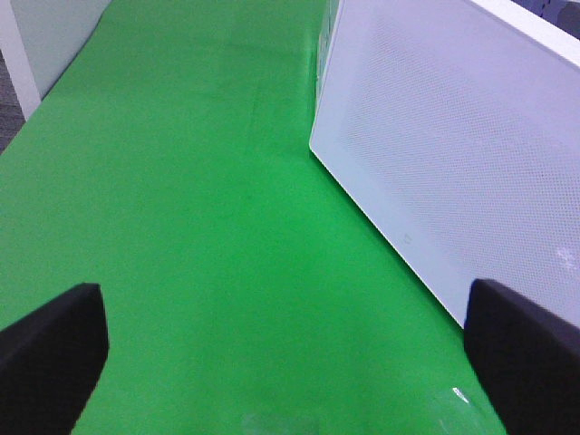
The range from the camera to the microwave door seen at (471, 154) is 335 mm.
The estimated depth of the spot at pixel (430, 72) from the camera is 346 mm.
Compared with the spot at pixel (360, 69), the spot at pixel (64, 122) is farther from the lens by 117 mm.
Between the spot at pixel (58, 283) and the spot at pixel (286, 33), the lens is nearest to the spot at pixel (58, 283).
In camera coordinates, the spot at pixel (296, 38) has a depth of 735 mm.
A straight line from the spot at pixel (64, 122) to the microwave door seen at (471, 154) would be 452 mm long.
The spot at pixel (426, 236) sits 406 mm from the camera.
